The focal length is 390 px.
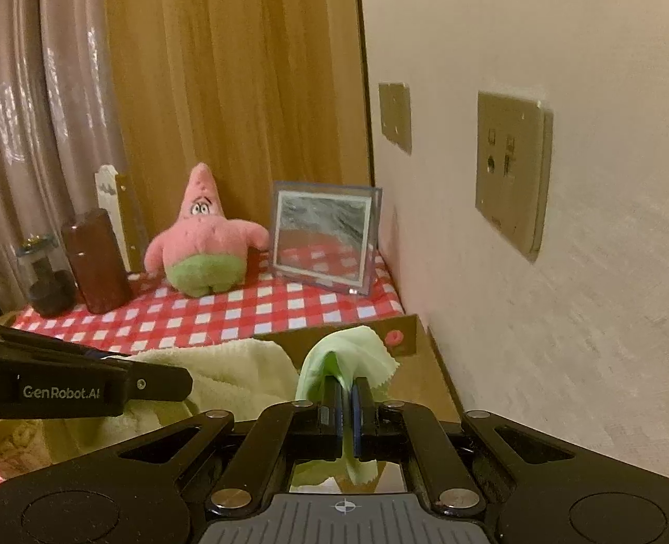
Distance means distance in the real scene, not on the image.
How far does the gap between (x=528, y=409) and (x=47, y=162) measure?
1966 mm

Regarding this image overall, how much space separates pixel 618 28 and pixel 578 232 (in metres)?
0.097

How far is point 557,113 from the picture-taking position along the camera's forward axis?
154 mm

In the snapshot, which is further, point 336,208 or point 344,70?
point 344,70

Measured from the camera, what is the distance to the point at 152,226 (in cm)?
78.0

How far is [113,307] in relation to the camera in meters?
0.695

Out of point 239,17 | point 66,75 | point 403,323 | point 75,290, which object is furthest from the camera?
point 66,75

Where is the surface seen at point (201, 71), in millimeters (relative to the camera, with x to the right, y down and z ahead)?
(-258, -390, 647)

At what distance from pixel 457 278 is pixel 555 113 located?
21.0cm

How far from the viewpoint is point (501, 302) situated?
9.95 inches

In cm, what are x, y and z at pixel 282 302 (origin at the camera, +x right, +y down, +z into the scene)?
(-8.8, 5.1, 65.2)

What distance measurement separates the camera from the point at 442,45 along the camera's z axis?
0.283 meters

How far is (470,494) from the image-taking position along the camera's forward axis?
0.058 m

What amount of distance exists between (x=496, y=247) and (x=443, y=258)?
0.132 metres

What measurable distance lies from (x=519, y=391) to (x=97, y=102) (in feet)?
5.899

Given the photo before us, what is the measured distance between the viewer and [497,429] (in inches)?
3.31

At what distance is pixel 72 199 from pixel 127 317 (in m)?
1.282

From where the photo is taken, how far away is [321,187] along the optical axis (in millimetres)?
640

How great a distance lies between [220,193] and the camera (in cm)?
76.6

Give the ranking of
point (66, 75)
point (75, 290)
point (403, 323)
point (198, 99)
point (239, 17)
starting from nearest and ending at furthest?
point (403, 323), point (239, 17), point (198, 99), point (75, 290), point (66, 75)

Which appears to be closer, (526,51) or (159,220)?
(526,51)

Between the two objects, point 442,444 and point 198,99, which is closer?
point 442,444

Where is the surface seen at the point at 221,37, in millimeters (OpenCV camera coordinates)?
(-217, -449, 620)
